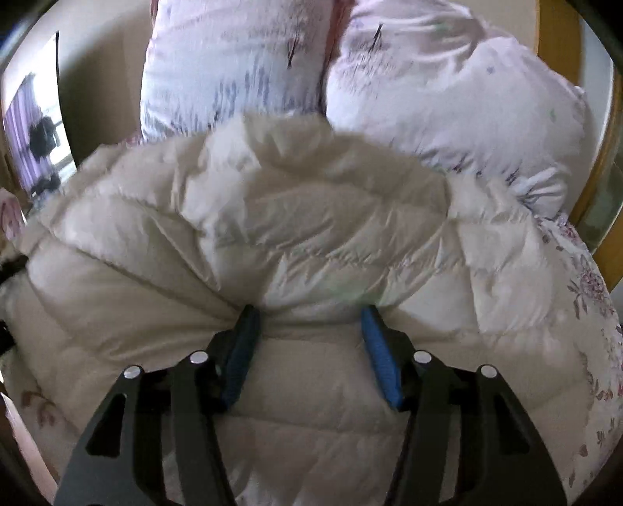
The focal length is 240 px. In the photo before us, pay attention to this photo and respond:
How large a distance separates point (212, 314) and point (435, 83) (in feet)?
1.264

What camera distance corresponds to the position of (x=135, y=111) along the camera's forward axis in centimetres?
48.0

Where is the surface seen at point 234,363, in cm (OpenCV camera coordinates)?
(-2.7, 3.9, 7.7)

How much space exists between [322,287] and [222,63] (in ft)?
1.326

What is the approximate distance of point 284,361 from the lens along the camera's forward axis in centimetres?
10.0

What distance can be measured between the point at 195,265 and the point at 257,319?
0.043 m

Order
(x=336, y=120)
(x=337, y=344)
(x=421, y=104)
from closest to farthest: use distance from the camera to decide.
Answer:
(x=337, y=344) < (x=421, y=104) < (x=336, y=120)

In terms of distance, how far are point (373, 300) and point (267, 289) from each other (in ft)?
0.178

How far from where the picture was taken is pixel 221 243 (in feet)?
0.384

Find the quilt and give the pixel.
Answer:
(592, 296)

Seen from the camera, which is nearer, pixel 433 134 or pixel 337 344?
pixel 337 344

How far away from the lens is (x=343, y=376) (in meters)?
0.092

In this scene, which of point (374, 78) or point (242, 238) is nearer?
point (242, 238)

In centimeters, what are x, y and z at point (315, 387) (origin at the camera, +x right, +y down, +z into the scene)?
(0.2, 5.6, 8.9)

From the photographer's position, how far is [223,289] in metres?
0.115

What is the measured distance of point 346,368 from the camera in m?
0.097

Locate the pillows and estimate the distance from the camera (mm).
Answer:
(448, 101), 249 mm

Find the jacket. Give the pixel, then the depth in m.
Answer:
(273, 218), 0.117 m

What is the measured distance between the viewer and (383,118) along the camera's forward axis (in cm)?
29.3

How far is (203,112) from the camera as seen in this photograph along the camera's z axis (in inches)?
13.38
